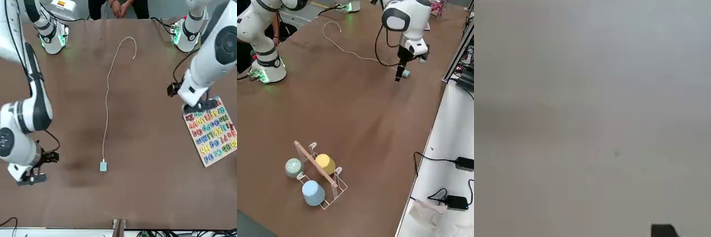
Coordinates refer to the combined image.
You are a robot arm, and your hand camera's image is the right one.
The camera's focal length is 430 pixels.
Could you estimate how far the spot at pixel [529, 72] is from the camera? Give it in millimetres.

Roughly 353 millimetres.

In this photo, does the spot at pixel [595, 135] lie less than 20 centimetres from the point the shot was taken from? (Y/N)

N.

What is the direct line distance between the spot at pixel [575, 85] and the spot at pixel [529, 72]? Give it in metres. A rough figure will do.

Roughly 0.04 metres.

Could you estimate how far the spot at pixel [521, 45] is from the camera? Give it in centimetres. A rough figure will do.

Roughly 35 centimetres.

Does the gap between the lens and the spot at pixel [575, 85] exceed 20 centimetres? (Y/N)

Y.

